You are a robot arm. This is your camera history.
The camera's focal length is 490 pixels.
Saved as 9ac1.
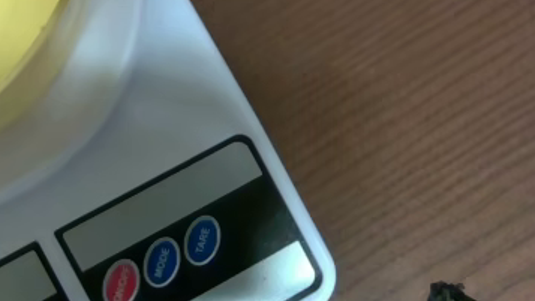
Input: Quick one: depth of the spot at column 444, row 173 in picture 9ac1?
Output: It's 7.4 inches away.
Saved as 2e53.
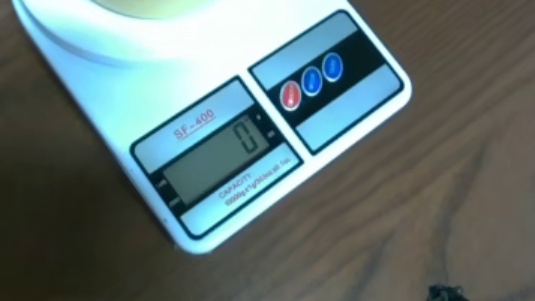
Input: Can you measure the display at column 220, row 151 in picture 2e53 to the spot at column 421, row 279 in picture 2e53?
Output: Around 4.6 inches.
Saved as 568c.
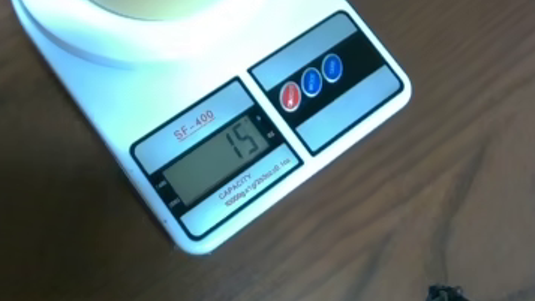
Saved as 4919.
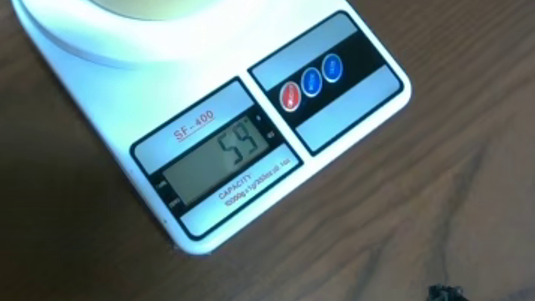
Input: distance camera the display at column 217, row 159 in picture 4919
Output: Close to 9.3 inches.
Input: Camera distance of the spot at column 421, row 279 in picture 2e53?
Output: The spot at column 421, row 279 in picture 2e53 sits about 10.0 inches away.
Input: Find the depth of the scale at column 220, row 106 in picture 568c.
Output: About 9.5 inches from the camera.
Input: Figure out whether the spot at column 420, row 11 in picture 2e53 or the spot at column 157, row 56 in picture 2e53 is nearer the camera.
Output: Looks like the spot at column 157, row 56 in picture 2e53.
